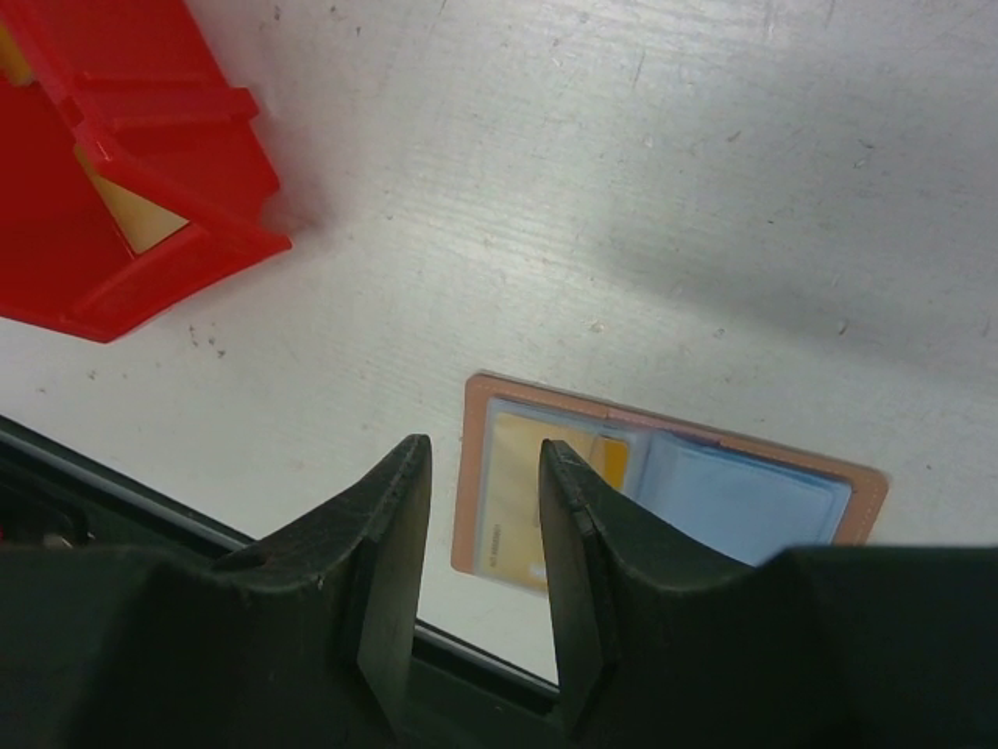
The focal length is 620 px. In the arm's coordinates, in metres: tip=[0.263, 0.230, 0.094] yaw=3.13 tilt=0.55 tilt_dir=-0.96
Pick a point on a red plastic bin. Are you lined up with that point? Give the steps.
Red plastic bin: at (136, 172)
Going straight down, the gripper lands at: (572, 323)
Error right in the image ≈ -0.119 m
Error up in the image ≈ 0.057 m
Image right, in the arm's axes = (cos(yaw), sin(yaw)) = (cos(3.13), sin(3.13)) = (-1.000, 0.012)
Image up, in the arm's axes = (-sin(yaw), cos(yaw)) = (-0.012, -1.000)
Move = error right · image right + error up · image up = -0.119 · (-1.000, 0.012) + 0.057 · (-0.012, -1.000) = (0.118, -0.058) m
New position = tip + move = (0.263, 0.230) + (0.118, -0.058) = (0.381, 0.172) m
Length of the move = √(0.118² + (-0.058)²) = 0.131 m
Lined up (within 0.02 m)? 0.131 ≥ 0.02, so no
